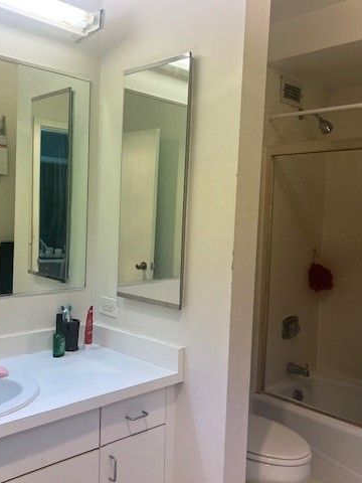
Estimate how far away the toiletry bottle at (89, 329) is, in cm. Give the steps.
Edges: (90, 306), (88, 347)
Physical span ≈ 17.4 cm
Span in pixels = √((90 − 88)² + (347 − 306)²) = 41 px
Focal length ≈ 450 px
Depth = focal length × physical span ÷ span in pixels = 450 × 17.4 ÷ 41 = 191.0 cm
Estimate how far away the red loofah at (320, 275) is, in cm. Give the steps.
Edges: (317, 262), (317, 292)
Physical span ≈ 20.3 cm
Span in pixels = 292 − 262 = 30 px
Depth = focal length × physical span ÷ span in pixels = 450 × 20.3 ÷ 30 = 304.5 cm
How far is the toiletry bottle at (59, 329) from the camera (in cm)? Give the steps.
Edges: (60, 307), (60, 357)
Physical span ≈ 19.4 cm
Span in pixels = 357 − 307 = 50 px
Depth = focal length × physical span ÷ span in pixels = 450 × 19.4 ÷ 50 = 174.6 cm
